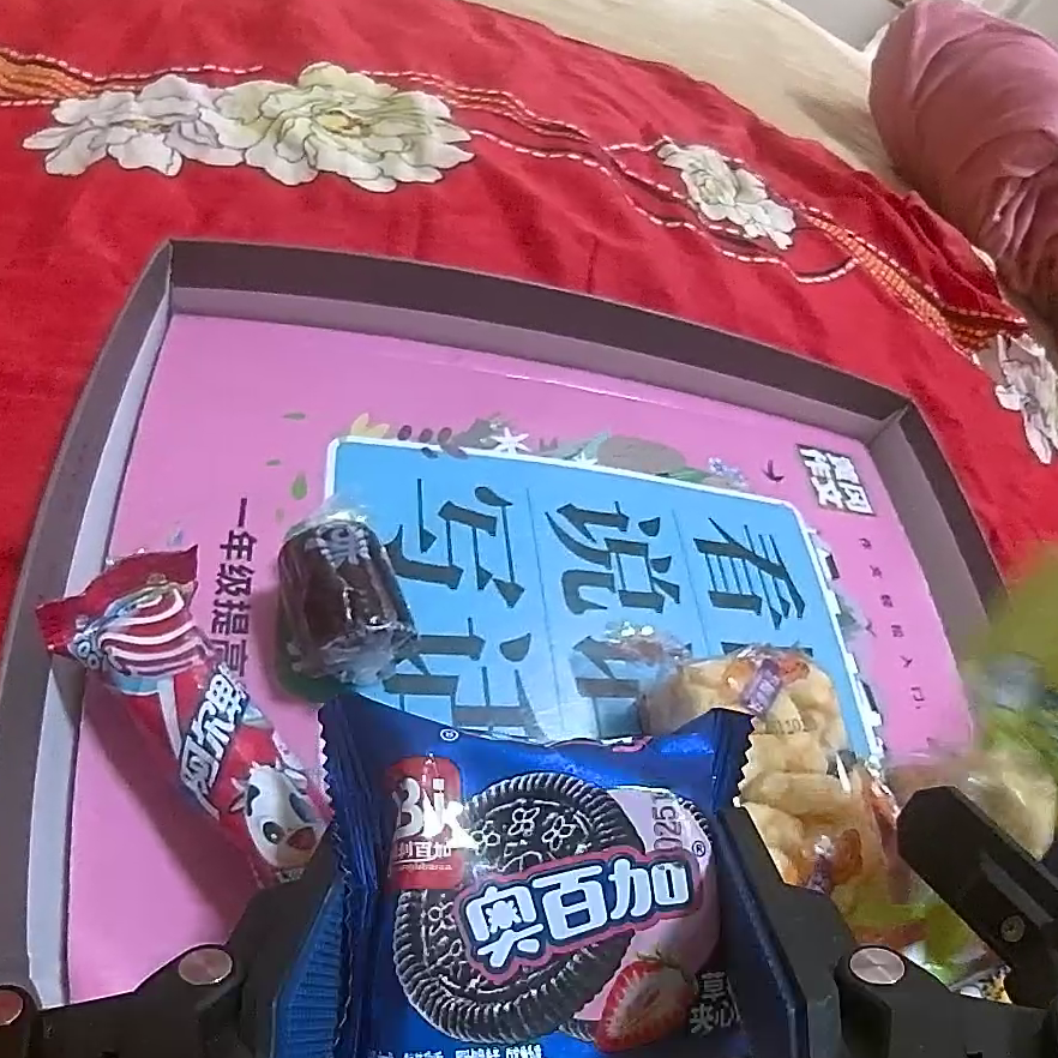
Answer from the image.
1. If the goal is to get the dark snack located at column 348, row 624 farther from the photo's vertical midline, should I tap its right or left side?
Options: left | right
right
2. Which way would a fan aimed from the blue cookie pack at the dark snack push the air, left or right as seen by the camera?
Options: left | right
left
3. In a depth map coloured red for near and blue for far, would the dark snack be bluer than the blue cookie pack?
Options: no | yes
yes
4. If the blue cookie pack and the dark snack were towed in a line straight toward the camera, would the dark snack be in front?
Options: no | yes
no
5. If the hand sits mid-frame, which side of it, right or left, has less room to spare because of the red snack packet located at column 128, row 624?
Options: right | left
left
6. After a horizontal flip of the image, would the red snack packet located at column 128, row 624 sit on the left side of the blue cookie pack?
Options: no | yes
no
